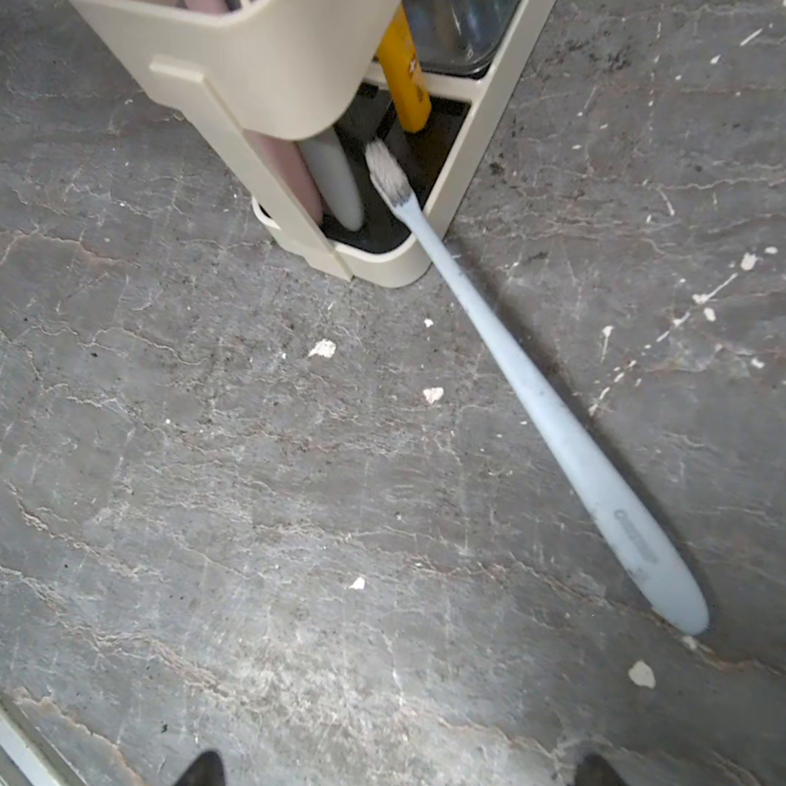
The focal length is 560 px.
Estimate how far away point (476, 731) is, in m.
0.183
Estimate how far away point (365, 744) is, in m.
0.194
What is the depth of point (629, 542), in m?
0.179
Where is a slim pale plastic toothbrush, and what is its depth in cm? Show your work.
Location: (644, 549)
Endpoints: (367, 162), (701, 630)
Apparent size = √((701 - 367)² + (630 - 162)²) = 575 px
True size ≈ 19.2 cm
Distance = focal length · true size / apparent size = 560 · 19.2 / 575 = 18.7 cm
